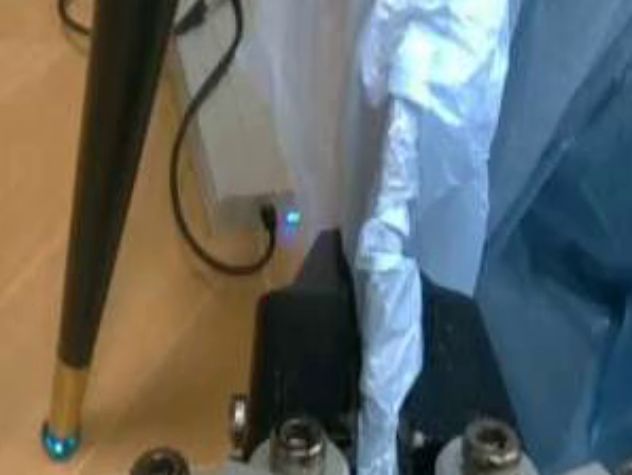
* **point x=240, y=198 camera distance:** 71.5 centimeters
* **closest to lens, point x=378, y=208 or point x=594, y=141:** point x=378, y=208
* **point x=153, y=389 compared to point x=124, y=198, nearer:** point x=124, y=198
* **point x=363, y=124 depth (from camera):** 11.2 centimeters
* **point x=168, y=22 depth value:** 36.7 centimeters
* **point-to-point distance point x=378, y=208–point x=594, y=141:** 11.1 centimeters
